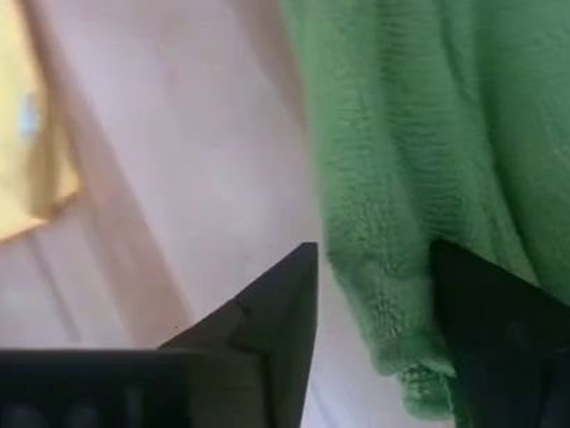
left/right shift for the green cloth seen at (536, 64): Right by 3 cm
